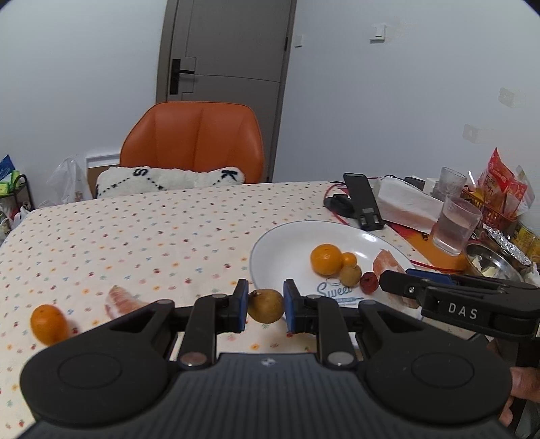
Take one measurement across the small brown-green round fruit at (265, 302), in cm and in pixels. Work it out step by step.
Real span ≈ 2.1 cm
Opposite edges: (265, 288), (265, 324)
Span in pixels = 324 - 288 = 36 px
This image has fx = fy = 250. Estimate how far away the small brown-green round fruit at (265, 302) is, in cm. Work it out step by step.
Distance from the camera = focal length · real span / span in pixels = 250 · 2.1 / 36 = 14.6 cm
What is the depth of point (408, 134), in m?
0.843
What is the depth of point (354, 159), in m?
1.148
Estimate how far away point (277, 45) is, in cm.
141.8
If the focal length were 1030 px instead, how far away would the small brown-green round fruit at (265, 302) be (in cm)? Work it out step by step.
Distance from the camera = focal length · real span / span in pixels = 1030 · 2.1 / 36 = 60.1 cm
